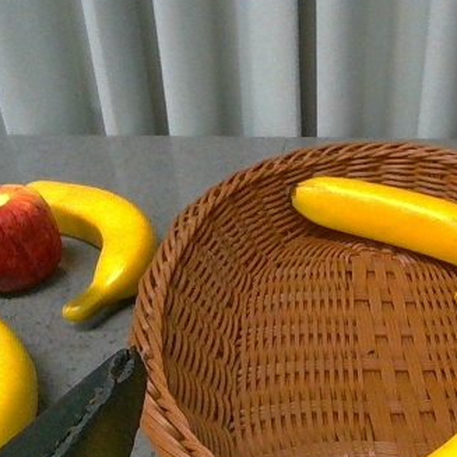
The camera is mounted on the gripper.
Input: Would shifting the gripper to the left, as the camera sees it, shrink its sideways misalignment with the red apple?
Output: yes
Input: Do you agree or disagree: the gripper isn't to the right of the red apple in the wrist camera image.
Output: disagree
